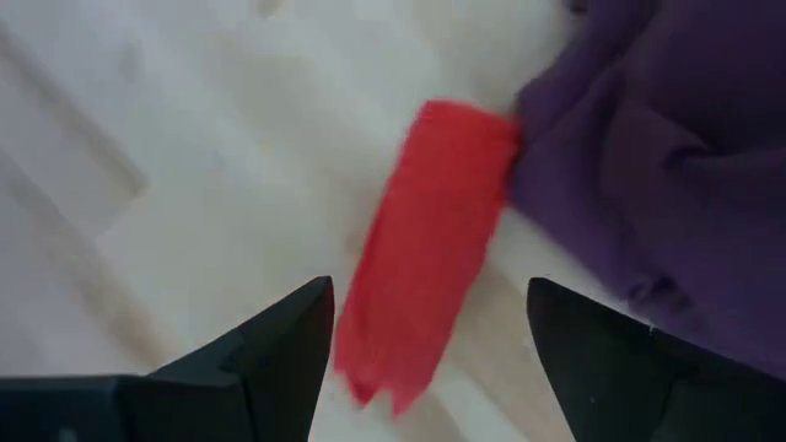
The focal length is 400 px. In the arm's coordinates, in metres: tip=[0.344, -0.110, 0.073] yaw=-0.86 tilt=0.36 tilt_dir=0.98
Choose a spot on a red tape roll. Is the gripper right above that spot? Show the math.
Red tape roll: at (423, 289)
Where the gripper would land: (435, 270)
Offset right in the image: about -0.005 m
Offset up in the image: about -0.007 m
Image right, in the arm's axes = (cos(yaw), sin(yaw)) = (cos(-0.86), sin(-0.86)) = (0.652, -0.758)
Image up, in the arm's axes = (-sin(yaw), cos(yaw)) = (0.758, 0.652)
Move = offset right * image right + offset up * image up = -0.005 * (0.652, -0.758) + (-0.007) * (0.758, 0.652) = (-0.009, -0.001) m
Target = tip + move = (0.344, -0.110) + (-0.009, -0.001) = (0.335, -0.111) m
Length of the move = sqrt((-0.009)^2 + (-0.001)^2) = 0.009 m
Lined up (within 0.02 m)? 0.009 < 0.02, so yes
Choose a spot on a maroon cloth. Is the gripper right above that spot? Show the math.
Maroon cloth: at (669, 160)
Where the gripper would land: (435, 270)
Offset right in the image: about 0.066 m
Offset up in the image: about 0.037 m
Image right, in the arm's axes = (cos(yaw), sin(yaw)) = (cos(-0.86), sin(-0.86)) = (0.652, -0.758)
Image up, in the arm's axes = (-sin(yaw), cos(yaw)) = (0.758, 0.652)
Move = offset right * image right + offset up * image up = 0.066 * (0.652, -0.758) + 0.037 * (0.758, 0.652) = (0.071, -0.026) m
Target = tip + move = (0.344, -0.110) + (0.071, -0.026) = (0.415, -0.136) m
Length of the move = sqrt(0.071^2 + (-0.026)^2) = 0.076 m
Lined up (within 0.02 m)? 0.076 >= 0.02, so no
